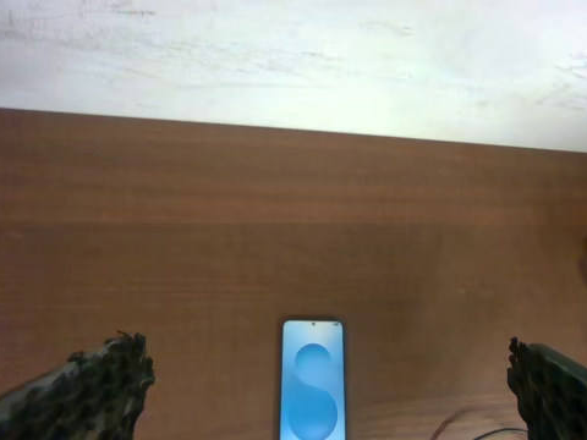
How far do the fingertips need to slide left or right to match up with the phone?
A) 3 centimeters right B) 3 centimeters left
B
